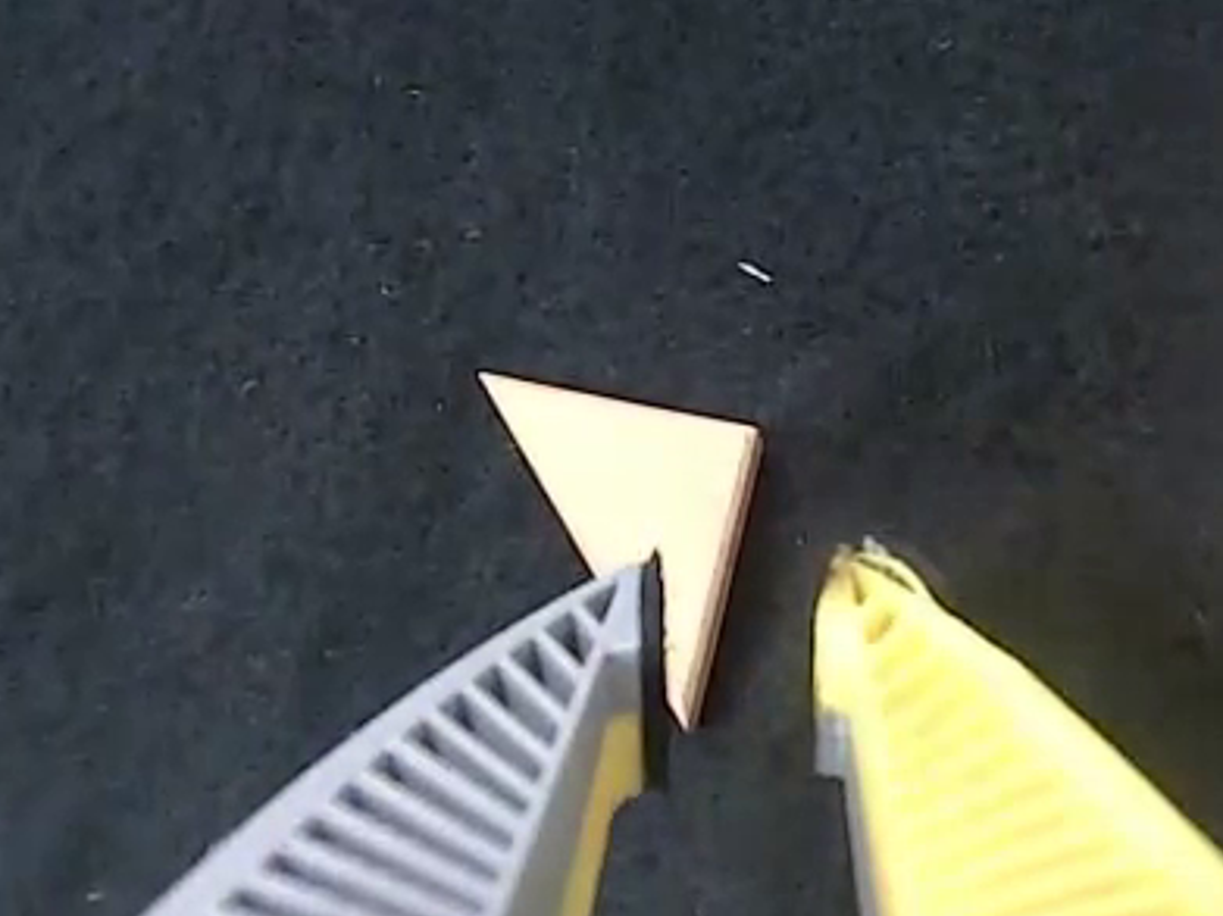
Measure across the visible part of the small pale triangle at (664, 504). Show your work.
Actual size ≈ 2.4 cm
Edges: (581, 553), (762, 448)
Size in the image = sqrt((762 - 581)^2 + (553 - 448)^2) = 209 px
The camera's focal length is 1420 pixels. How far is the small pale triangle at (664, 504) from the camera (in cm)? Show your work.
Distance = focal length * actual size / size in the image = 1420 * 2.4 / 209 = 16.3 cm
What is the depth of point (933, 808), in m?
0.105
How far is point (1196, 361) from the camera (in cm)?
16.5
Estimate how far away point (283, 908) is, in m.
0.085
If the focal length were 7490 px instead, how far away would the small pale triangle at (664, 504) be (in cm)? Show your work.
Distance = focal length * actual size / size in the image = 7490 * 2.4 / 209 = 86.0 cm
